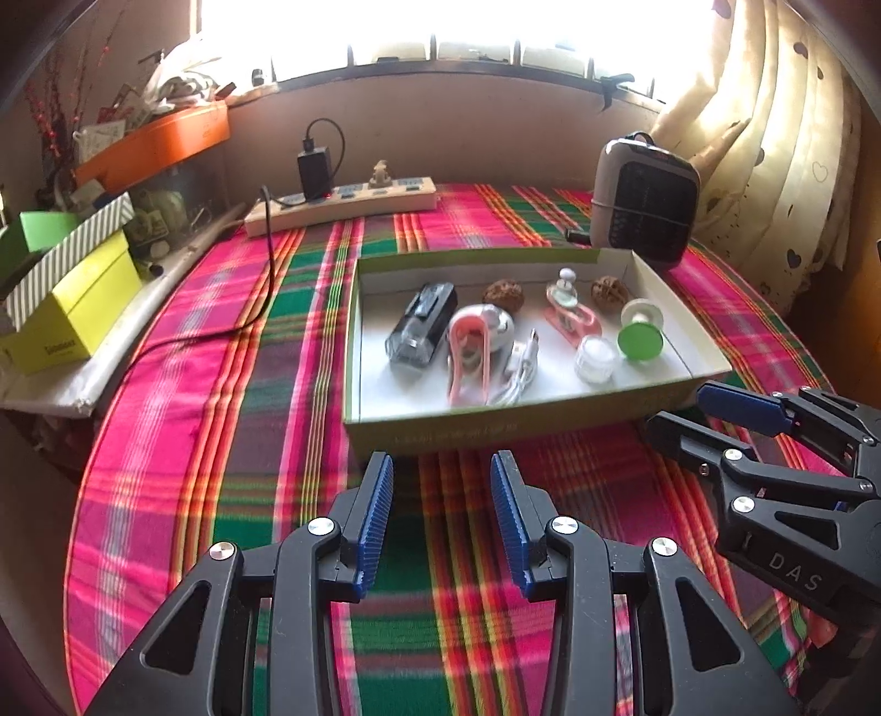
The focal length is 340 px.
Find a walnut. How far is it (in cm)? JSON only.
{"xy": [504, 294], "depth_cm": 22.5}
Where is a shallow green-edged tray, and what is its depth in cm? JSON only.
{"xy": [511, 427], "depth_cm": 16.0}
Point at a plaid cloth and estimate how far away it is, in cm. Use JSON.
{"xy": [231, 440], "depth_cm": 17.3}
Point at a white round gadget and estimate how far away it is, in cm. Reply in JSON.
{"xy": [498, 327], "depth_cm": 20.5}
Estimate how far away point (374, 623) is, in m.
0.11
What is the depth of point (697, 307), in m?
0.27
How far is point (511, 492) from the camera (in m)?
0.09
